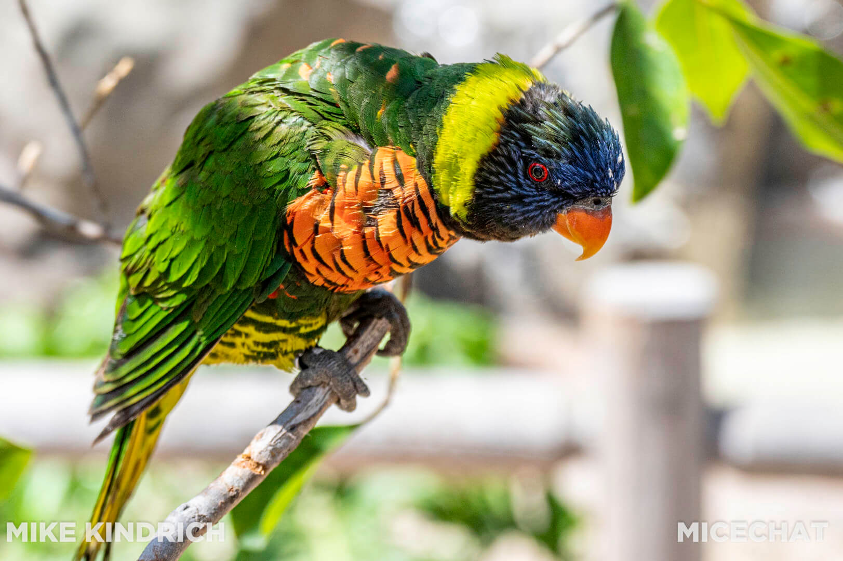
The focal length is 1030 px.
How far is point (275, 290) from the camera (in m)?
0.381
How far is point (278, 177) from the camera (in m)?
0.362
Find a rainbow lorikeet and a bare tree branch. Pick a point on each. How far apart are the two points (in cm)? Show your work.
Rainbow lorikeet: at (330, 220), depth ~ 35.9 cm
Bare tree branch: at (261, 454), depth ~ 33.4 cm
Gap in the image plane ~ 8.0 cm
Depth gap = 35.9 - 33.4 = 2.5 cm
Total distance = sqrt(gap in the image plane**2 + depth gap**2) = sqrt(8.0**2 + 2.5**2) = 8.4 cm
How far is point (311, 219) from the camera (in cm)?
36.2
